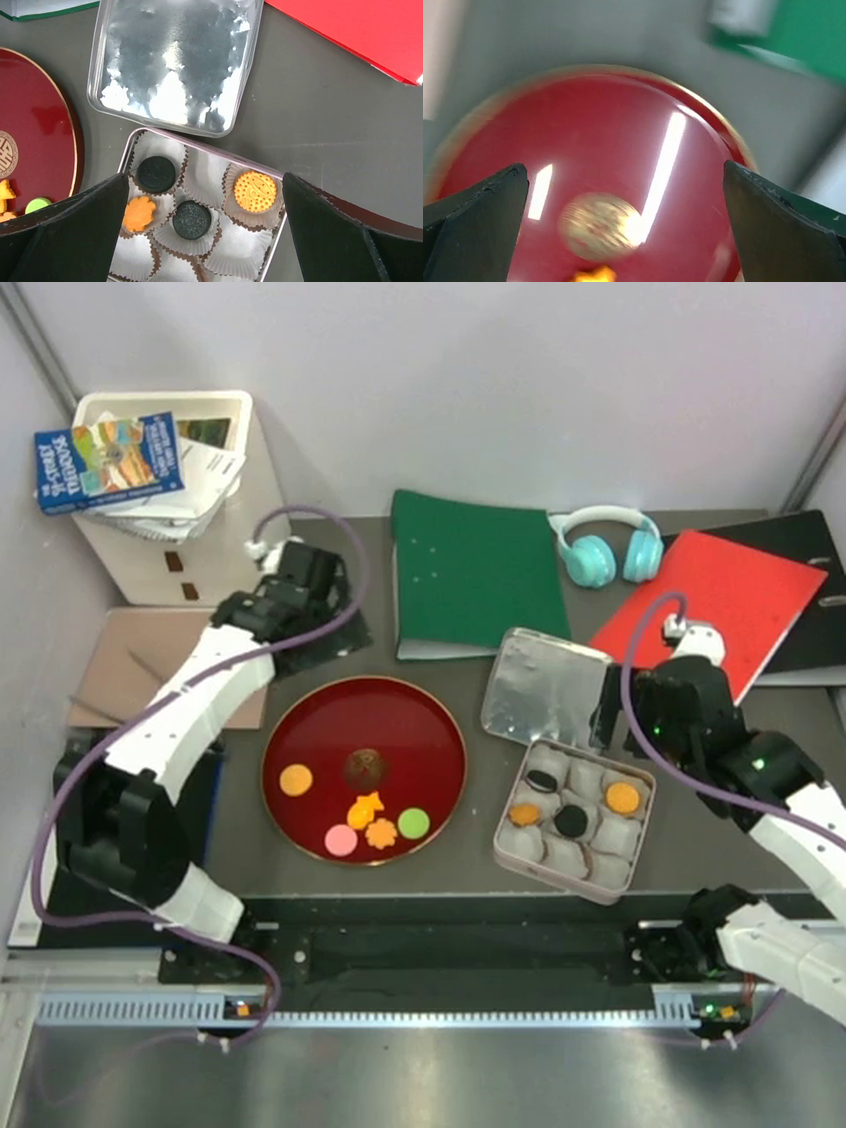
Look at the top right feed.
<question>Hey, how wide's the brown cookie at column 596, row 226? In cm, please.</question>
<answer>7.7 cm.</answer>
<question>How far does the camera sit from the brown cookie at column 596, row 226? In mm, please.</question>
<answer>317 mm.</answer>
